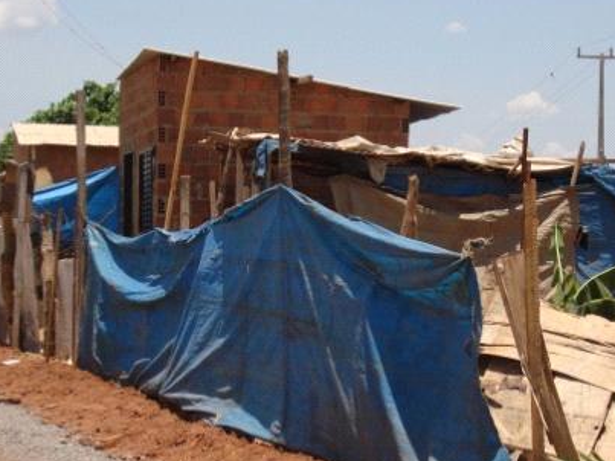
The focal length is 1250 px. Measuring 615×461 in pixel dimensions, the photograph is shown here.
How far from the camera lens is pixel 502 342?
8957 mm

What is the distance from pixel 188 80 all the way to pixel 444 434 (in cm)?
939

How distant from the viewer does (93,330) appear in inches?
586

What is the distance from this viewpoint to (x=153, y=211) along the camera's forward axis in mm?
17291

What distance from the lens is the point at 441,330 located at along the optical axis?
26.9ft

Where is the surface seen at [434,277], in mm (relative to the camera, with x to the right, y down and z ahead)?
(833, 306, 8225)

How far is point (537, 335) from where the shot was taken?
711cm

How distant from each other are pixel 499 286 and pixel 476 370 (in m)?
0.65

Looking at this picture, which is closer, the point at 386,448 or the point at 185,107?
the point at 386,448

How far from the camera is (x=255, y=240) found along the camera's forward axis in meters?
11.0

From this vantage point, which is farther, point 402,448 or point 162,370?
point 162,370

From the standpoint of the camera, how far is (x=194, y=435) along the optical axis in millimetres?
10909

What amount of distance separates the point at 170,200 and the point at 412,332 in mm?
7106

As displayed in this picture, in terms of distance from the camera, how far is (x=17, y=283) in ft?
57.8

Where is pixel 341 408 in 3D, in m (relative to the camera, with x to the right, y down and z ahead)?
(0.25, 1.31, 9.24)

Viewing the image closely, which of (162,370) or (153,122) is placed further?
(153,122)

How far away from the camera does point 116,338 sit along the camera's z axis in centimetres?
1419

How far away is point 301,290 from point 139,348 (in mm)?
3972

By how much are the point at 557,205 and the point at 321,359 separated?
5.96 meters

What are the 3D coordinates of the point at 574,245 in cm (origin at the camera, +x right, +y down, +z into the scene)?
(312, 17, 1455)

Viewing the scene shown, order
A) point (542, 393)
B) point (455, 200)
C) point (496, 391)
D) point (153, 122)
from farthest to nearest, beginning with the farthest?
point (153, 122) > point (455, 200) > point (496, 391) > point (542, 393)

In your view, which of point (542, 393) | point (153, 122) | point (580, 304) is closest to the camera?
point (542, 393)

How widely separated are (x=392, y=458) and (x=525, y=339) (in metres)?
1.70
